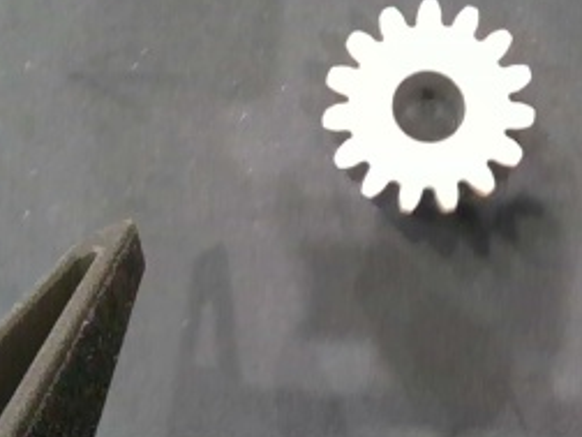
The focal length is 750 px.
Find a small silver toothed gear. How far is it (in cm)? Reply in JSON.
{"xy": [433, 49], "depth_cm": 14.9}
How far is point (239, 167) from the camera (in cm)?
17.6
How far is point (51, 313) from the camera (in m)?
0.10
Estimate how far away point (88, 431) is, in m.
0.10
